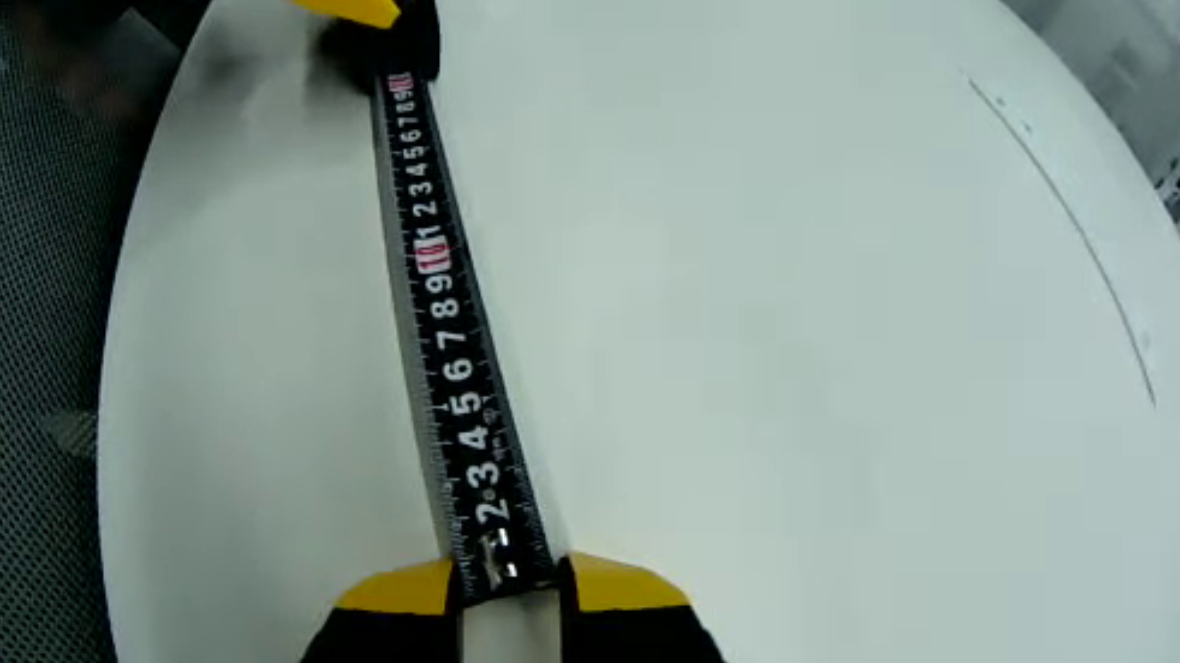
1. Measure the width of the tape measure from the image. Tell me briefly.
About 26 millimetres.
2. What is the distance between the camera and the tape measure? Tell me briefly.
Looks like 124 millimetres.
